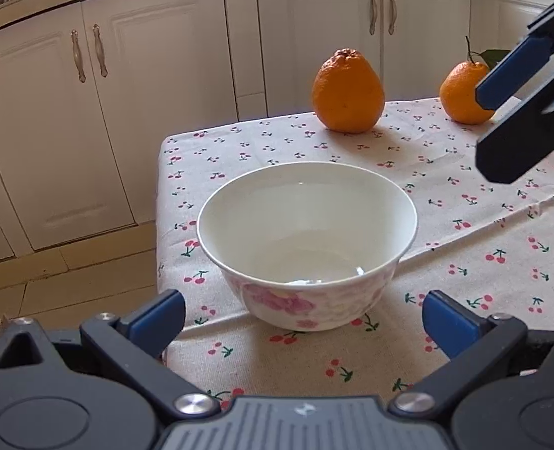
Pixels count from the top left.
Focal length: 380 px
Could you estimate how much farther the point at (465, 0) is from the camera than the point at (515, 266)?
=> About 0.789 m.
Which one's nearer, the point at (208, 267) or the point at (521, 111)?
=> It looks like the point at (521, 111) is nearer.
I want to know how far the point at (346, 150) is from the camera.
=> The camera is 0.379 m from the point at (346, 150).
